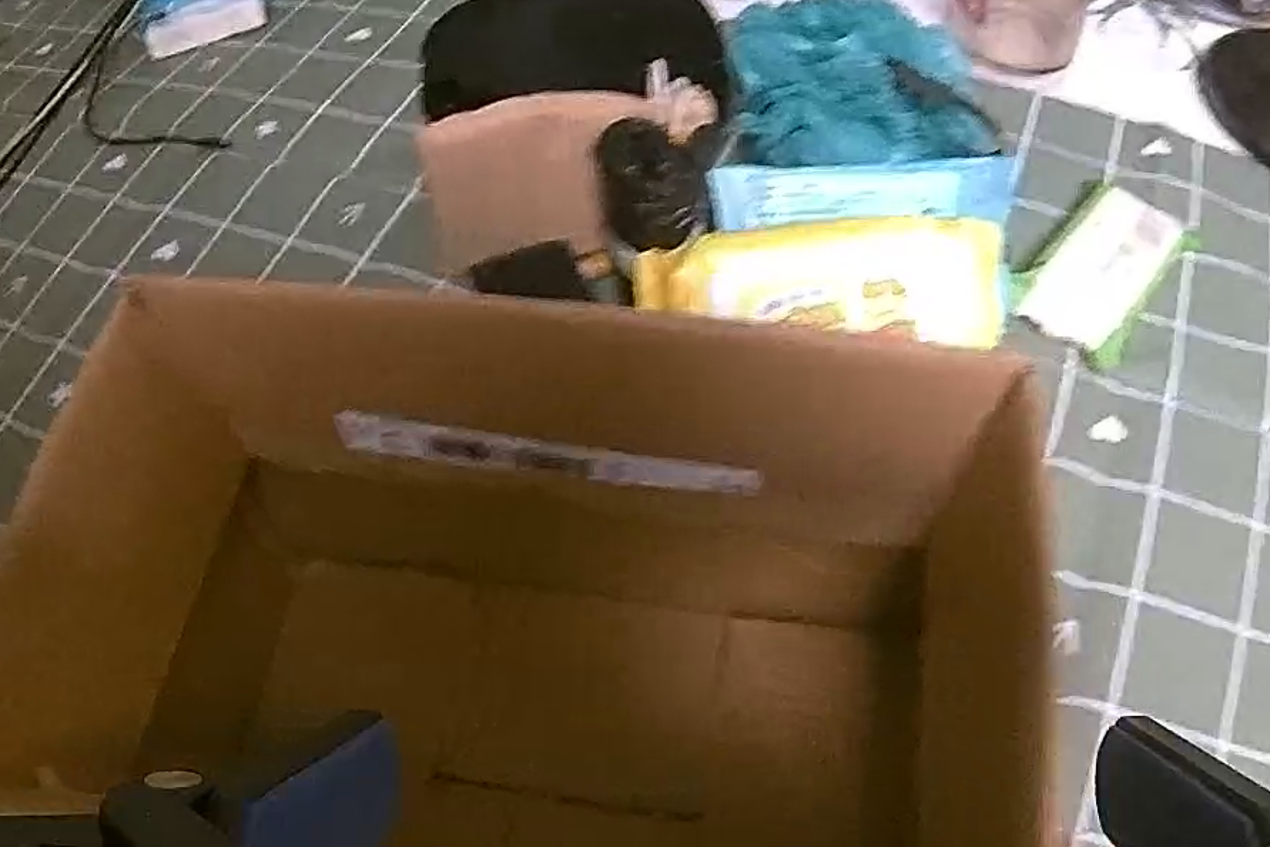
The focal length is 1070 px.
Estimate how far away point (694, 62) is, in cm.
43.8
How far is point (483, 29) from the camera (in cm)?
41.6
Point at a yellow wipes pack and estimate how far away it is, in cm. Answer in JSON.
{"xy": [905, 275], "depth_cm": 40.6}
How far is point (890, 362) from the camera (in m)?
0.25
